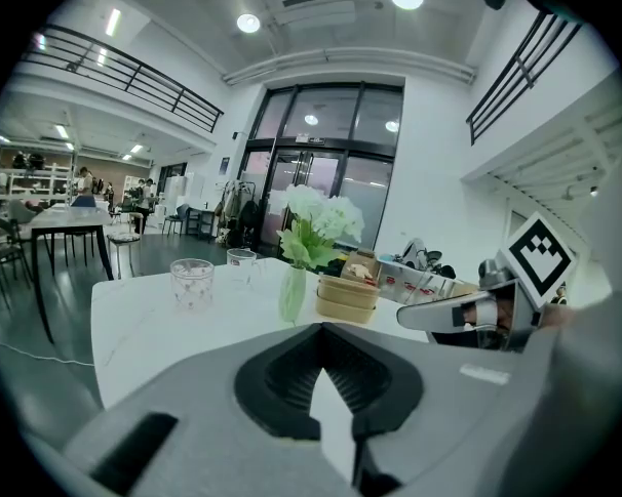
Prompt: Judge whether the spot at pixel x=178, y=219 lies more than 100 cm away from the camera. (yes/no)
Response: yes

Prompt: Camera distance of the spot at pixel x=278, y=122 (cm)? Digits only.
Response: 337.6

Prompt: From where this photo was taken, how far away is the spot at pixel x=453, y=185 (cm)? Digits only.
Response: 197.5

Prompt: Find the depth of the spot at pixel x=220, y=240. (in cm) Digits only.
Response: 337.2

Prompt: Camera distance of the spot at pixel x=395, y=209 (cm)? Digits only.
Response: 241.8

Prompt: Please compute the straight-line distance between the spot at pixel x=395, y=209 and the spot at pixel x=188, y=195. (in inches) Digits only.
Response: 200.6

